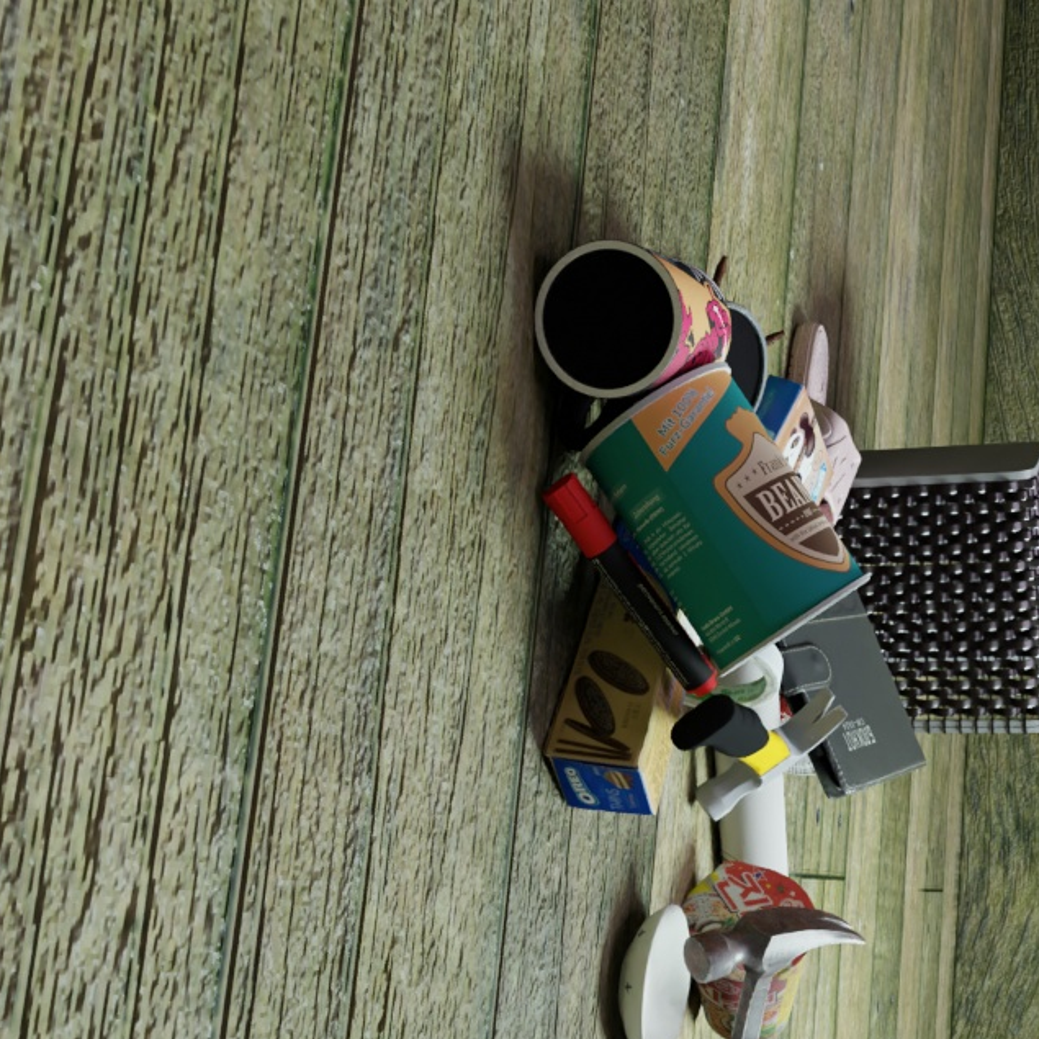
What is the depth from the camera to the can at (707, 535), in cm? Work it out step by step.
Opposite edges: (642, 398), (796, 628)
Physical size across the line of sight: about 15.4 cm
Apparent size = sqrt((796 - 642)^2 + (628 - 398)^2) = 277 px
Focal length: about 1500 px
Distance from the camera = focal length * physical size / apparent size = 1500 * 15.4 / 277 = 83.4 cm
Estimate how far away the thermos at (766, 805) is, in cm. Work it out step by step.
Opposite edges: (752, 655), (761, 866)
Physical size across the line of sight: about 16.4 cm
Apparent size = sqrt((761 - 752)^2 + (866 - 655)^2) = 211 px
Distance from the camera = focal length * physical size / apparent size = 1500 * 16.4 / 211 = 116.6 cm
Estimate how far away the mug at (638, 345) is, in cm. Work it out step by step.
Opposite edges: (580, 246), (579, 448)
Physical size across the line of sight: about 11.2 cm
Apparent size = sqrt((580 - 579)^2 + (448 - 246)^2) = 202 px
Distance from the camera = focal length * physical size / apparent size = 1500 * 11.2 / 202 = 83.2 cm
